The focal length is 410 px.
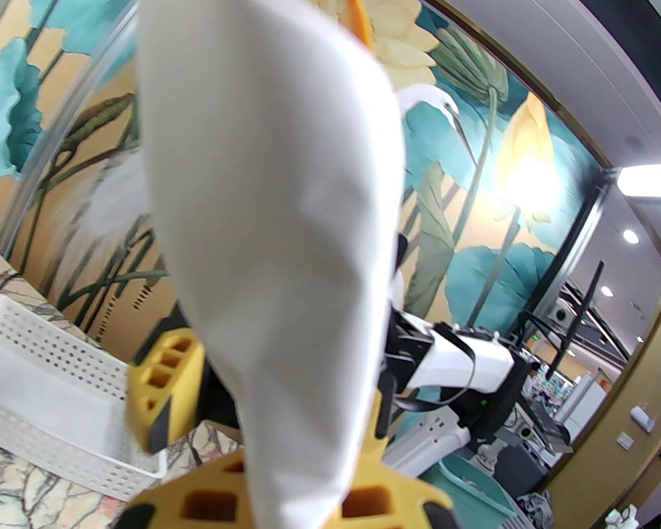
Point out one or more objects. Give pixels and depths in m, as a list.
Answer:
- white perforated basket (24, 397): 0.409 m
- napkin (272, 232): 0.044 m

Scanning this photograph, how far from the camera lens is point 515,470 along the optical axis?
3.000m

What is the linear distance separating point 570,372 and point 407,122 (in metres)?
4.538

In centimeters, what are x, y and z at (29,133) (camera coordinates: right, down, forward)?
(-56.5, -25.1, 57.8)

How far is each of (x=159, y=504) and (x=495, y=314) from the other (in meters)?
0.827

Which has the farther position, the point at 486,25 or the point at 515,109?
the point at 486,25

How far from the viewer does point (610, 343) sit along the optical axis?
3576 mm

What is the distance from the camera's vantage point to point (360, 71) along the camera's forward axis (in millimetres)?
43

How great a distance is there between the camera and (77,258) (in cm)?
69.9

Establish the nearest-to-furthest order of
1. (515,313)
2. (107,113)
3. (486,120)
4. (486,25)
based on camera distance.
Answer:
(107,113)
(486,120)
(515,313)
(486,25)

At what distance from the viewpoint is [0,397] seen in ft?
1.212

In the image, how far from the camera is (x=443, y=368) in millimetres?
359

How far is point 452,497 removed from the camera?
748 mm

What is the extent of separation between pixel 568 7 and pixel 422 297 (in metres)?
1.762

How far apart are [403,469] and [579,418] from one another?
4.297 meters

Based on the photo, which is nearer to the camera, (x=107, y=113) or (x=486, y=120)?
(x=107, y=113)

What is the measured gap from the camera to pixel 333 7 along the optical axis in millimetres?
679

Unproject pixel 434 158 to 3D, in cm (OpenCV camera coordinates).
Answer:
(20.1, -19.9, 73.9)
